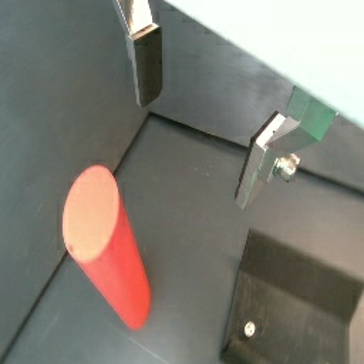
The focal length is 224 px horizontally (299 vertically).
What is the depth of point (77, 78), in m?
0.32
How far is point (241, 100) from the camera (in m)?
0.35
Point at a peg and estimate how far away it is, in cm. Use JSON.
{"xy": [106, 249], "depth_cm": 13.1}
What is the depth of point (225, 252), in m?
0.28
